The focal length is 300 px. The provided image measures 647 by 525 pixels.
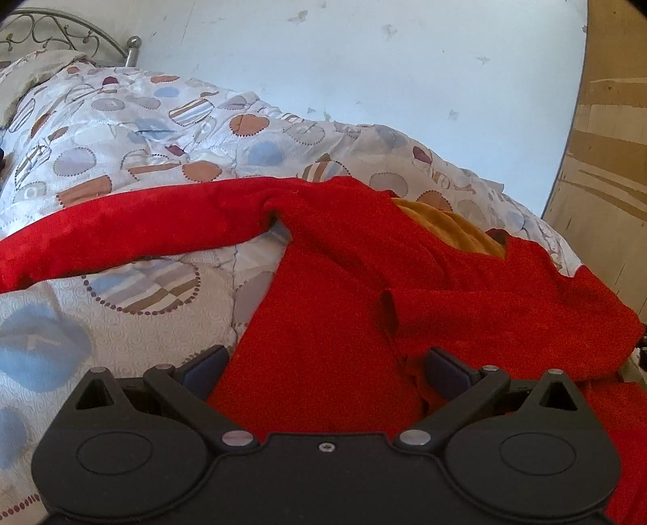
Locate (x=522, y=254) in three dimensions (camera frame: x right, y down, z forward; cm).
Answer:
(23.9, -2.9, 31.3)

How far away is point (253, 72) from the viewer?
3.560ft

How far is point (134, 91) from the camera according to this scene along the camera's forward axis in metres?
0.391

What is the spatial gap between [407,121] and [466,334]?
1.196 m

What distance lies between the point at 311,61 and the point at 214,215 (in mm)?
1198

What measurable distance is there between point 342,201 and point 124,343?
0.210 meters

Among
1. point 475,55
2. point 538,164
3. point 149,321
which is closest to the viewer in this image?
point 149,321

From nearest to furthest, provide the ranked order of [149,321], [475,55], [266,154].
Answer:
[149,321], [266,154], [475,55]

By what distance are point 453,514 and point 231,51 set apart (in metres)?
1.541

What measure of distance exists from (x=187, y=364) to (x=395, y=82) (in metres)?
1.307

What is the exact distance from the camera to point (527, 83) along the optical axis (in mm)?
912

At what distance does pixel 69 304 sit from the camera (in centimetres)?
11.8

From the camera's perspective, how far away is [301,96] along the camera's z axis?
112.2 cm

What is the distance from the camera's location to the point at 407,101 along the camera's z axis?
107.0 centimetres

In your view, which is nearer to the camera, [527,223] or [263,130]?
[263,130]

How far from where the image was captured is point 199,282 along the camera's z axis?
0.176 metres

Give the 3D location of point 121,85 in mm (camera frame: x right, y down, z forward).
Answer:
(-394, -372, 387)

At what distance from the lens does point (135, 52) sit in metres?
1.008

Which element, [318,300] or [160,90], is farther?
[160,90]

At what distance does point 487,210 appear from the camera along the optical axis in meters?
0.427

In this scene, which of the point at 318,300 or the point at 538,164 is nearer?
the point at 318,300

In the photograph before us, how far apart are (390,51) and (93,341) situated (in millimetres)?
1358

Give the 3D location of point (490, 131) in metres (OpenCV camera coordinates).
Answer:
(0.709, -0.641, 1.057)
